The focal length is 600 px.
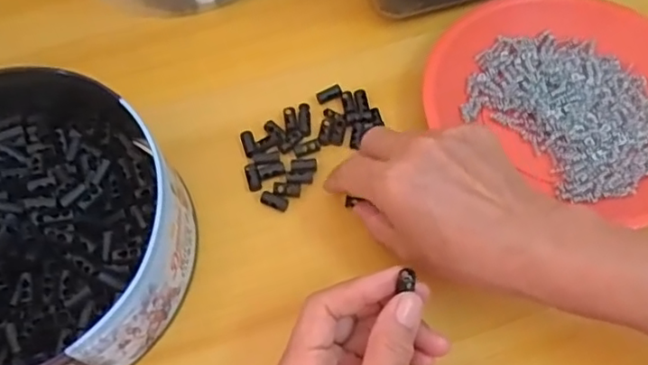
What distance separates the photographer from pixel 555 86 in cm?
43.3

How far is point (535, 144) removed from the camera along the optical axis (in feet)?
1.377

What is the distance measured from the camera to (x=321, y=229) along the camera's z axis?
0.398 m

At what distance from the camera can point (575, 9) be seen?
0.458m

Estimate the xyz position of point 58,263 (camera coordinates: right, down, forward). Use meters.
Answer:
(-0.158, 0.048, 0.359)

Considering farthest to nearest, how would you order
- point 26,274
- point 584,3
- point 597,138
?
point 584,3 > point 597,138 > point 26,274

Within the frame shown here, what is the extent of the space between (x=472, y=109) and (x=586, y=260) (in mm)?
174

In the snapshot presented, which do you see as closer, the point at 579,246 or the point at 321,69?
the point at 579,246

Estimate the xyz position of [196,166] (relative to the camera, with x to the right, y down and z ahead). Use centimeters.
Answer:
(-8.8, -1.1, 41.5)

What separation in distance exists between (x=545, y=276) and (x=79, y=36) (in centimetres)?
37.8

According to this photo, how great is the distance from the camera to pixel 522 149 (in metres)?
0.421

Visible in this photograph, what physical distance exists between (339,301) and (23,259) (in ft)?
0.637

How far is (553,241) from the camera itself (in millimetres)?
294

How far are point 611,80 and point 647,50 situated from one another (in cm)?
3.4

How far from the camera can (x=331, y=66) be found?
45.5 cm

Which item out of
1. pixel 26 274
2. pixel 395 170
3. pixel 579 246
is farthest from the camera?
pixel 26 274

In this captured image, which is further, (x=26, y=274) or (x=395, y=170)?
(x=26, y=274)

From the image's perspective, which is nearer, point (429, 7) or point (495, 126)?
point (495, 126)

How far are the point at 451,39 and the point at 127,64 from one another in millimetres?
242

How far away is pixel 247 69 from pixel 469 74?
16.6cm

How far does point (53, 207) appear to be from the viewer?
0.373 meters

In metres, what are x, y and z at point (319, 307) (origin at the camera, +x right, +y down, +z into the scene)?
(-0.002, 0.062, 0.301)

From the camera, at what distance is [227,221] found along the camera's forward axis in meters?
0.401
